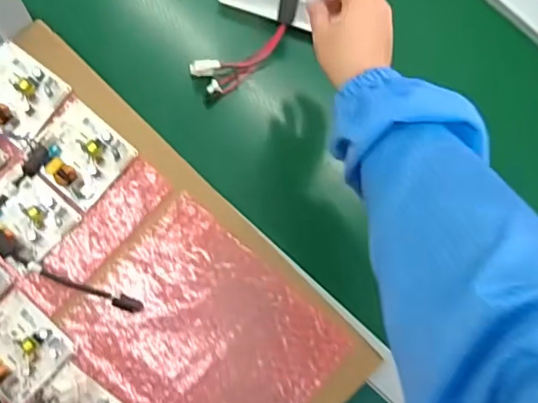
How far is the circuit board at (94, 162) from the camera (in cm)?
52.6
